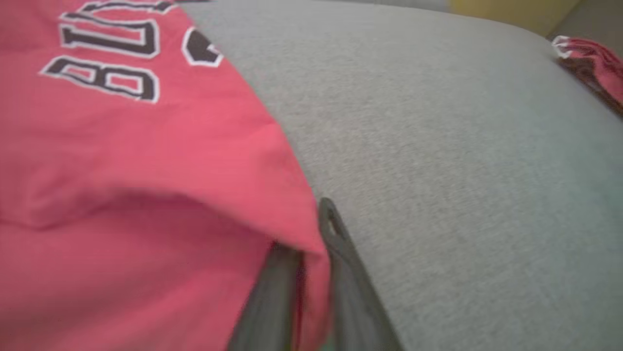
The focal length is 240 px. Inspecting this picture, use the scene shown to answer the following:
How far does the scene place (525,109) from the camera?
0.20 metres

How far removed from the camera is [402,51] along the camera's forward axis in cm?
21.5

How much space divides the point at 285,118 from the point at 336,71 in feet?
0.22

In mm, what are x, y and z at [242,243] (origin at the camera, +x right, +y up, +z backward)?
(-28, -23, -96)

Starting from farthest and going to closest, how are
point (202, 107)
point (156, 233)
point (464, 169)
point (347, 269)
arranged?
point (464, 169), point (202, 107), point (156, 233), point (347, 269)

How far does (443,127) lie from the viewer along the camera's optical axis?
16.5 cm

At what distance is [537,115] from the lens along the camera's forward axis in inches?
8.02

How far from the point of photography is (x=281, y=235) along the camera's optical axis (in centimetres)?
8.1

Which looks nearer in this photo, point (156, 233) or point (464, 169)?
point (156, 233)

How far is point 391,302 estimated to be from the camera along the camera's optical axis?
103 mm

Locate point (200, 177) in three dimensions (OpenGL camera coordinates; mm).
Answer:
(-44, 4, -93)

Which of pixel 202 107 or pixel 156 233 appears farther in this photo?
pixel 202 107

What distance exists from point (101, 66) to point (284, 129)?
0.11 m

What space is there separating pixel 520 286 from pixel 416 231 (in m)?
0.06

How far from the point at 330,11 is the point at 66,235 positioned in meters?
0.29

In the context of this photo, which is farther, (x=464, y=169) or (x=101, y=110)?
(x=464, y=169)

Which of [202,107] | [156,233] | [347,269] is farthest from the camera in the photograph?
[202,107]

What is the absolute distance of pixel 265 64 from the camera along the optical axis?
0.547 feet

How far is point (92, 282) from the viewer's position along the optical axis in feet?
0.26

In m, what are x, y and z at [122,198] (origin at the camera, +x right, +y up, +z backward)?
(-0.075, -0.005, -0.092)

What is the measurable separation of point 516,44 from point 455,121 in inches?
10.82

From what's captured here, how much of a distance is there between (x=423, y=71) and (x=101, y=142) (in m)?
0.23

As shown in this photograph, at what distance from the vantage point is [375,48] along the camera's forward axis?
8.23 inches
